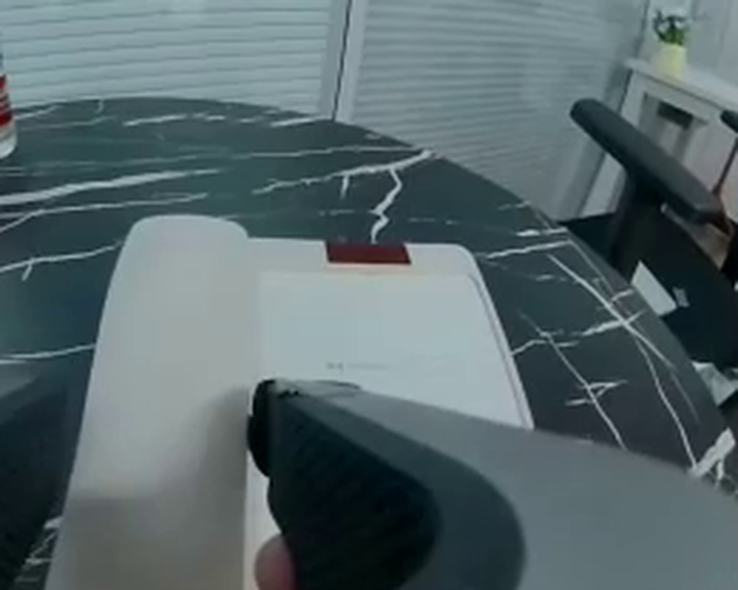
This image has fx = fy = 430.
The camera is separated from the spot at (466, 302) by 20.1 cm.
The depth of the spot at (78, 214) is 26.4 cm.
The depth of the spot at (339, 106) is 68.6 cm.
